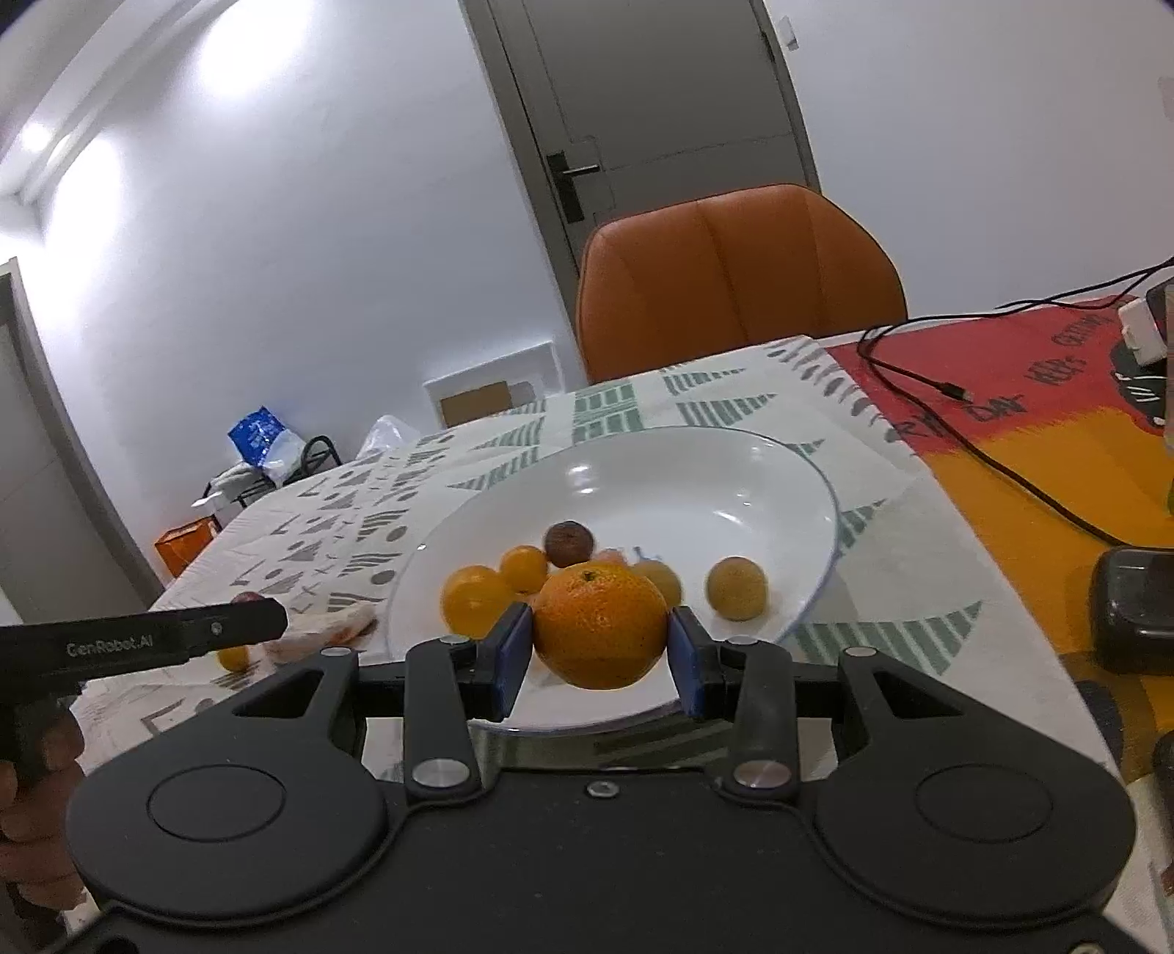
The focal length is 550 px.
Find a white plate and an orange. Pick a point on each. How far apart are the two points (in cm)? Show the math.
White plate: at (734, 484), depth ≈ 27.5 cm
Orange: at (601, 625), depth ≈ 11.8 cm
Gap across the image ≈ 7.4 cm
Depth gap = 27.5 - 11.8 = 15.7 cm
Straight-line distance = √(gap across the image² + depth gap²) = √(7.4² + 15.7²) = 17.4 cm
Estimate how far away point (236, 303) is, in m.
1.629
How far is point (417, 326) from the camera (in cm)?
170.0
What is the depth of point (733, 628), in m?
0.210
